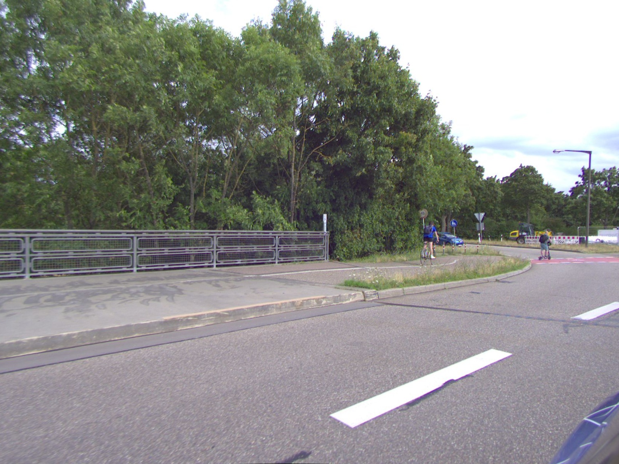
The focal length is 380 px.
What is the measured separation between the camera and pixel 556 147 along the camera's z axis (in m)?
32.2

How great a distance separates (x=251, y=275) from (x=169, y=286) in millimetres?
2239

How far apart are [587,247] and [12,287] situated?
1437 inches

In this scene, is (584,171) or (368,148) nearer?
(368,148)

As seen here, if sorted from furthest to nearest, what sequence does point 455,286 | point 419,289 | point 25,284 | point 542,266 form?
point 542,266, point 455,286, point 419,289, point 25,284

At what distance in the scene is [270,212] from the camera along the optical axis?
1317 cm

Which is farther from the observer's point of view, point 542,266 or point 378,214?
point 542,266

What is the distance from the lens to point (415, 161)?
16520mm

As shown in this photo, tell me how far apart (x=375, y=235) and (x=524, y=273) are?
6.85 m

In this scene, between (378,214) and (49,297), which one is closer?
(49,297)

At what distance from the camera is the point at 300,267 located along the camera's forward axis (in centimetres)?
1115

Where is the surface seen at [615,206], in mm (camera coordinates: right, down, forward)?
(45221, -3709, 59593)

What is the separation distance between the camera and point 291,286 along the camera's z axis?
8053 mm

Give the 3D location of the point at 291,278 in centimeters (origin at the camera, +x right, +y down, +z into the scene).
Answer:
(-42, 107, 913)

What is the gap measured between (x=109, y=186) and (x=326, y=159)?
7.06 metres

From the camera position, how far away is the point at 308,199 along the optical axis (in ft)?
48.5

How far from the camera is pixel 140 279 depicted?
8.06 meters

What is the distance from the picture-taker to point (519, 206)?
67.2 metres

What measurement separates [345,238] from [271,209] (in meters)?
3.75

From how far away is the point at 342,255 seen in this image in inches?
619

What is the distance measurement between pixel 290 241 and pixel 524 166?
196ft

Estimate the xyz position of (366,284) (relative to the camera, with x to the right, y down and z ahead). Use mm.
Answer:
(1257, 1132, 8682)

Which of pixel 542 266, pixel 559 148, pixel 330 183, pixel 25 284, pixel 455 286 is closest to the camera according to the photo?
pixel 25 284
